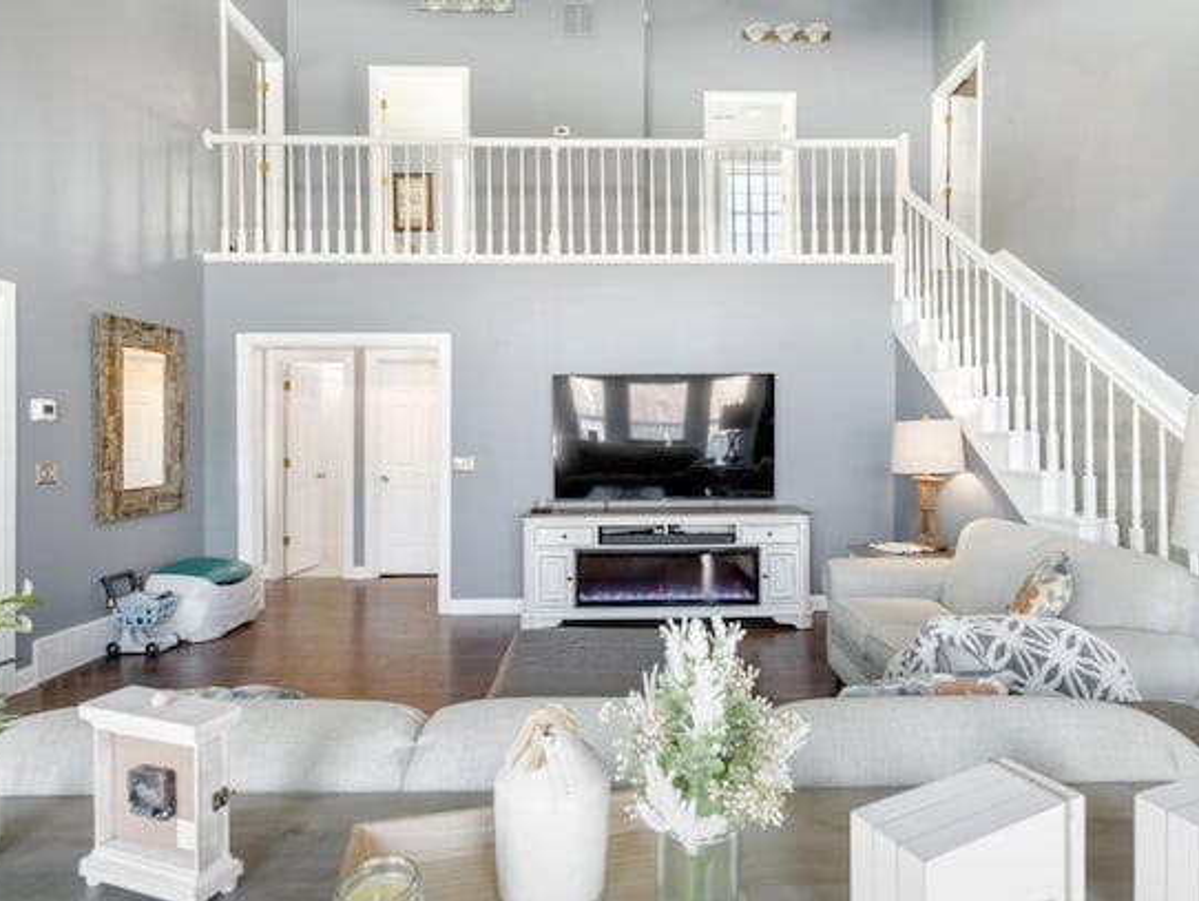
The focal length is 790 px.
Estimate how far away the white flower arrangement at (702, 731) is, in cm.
75.3
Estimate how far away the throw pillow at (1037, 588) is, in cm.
281.2
